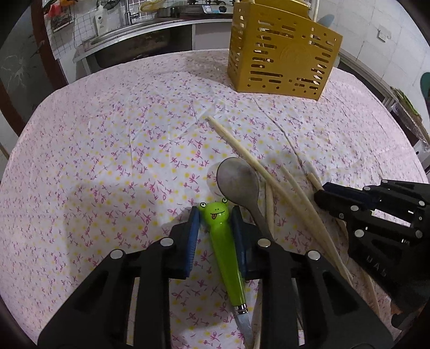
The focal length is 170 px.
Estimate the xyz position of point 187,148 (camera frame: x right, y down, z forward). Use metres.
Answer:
(-0.025, -0.021, 0.153)

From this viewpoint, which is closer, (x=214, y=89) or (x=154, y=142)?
(x=154, y=142)

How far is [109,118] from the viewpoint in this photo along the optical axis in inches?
6.78

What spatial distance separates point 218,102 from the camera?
190 millimetres

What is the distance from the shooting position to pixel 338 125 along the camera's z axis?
0.636 ft

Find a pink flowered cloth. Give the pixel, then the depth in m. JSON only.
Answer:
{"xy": [107, 148], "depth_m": 0.149}

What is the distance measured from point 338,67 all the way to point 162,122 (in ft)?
4.59

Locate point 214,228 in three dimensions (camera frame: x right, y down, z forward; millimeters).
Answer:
(0, 39, 110)

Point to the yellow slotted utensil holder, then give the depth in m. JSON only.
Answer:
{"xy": [282, 54], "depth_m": 0.160}

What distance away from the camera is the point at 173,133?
0.16 m

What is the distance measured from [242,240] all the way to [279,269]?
2.7 centimetres

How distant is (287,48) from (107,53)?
0.83m

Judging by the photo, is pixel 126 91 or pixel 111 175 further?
pixel 126 91

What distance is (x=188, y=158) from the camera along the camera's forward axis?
0.483 feet

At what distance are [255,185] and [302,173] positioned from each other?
0.06 metres

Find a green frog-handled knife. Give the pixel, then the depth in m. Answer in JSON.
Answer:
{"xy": [221, 241], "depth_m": 0.106}

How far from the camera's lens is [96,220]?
111 mm

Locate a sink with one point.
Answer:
[129, 35]

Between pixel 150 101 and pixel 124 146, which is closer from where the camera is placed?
pixel 124 146

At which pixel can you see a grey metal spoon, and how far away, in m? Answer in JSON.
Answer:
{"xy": [238, 184], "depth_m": 0.132}

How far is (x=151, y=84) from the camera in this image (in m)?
0.21

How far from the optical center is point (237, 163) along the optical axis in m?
0.14
